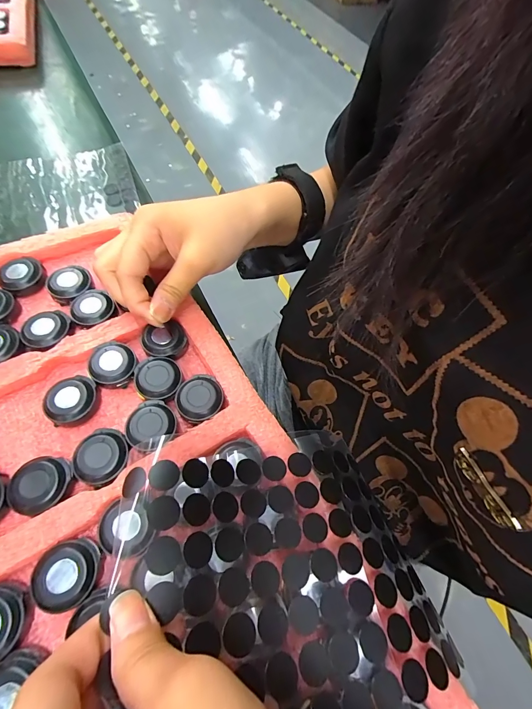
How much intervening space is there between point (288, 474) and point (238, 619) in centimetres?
6.6

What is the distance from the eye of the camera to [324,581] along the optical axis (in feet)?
0.504

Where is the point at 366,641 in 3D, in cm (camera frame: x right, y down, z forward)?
(4.4, 12.6, 14.5)

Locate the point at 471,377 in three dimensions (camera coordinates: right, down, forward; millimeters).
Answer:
(89, 10, 144)

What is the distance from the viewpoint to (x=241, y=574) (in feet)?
0.476

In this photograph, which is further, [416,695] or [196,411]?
[196,411]

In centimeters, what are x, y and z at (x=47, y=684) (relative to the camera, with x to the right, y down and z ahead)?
(-6.0, 9.0, 9.1)

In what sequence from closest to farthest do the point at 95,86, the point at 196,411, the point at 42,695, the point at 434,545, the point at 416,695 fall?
the point at 42,695
the point at 416,695
the point at 196,411
the point at 434,545
the point at 95,86

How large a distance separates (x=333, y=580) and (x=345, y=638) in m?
0.021

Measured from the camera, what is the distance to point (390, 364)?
0.669 feet

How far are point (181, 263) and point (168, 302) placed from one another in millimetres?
26

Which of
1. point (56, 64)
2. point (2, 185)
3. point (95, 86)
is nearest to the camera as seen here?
point (2, 185)

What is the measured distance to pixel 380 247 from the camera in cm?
16.2

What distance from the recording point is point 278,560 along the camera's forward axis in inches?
6.03

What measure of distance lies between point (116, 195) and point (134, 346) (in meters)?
0.180

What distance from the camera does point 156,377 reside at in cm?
21.0

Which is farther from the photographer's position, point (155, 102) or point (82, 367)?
point (155, 102)

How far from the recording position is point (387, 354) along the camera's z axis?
0.658ft

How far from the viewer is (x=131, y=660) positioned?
103mm

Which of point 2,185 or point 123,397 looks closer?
point 123,397

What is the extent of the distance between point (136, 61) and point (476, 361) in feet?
9.358

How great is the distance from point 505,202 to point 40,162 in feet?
1.350

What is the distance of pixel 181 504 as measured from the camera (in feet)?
0.486
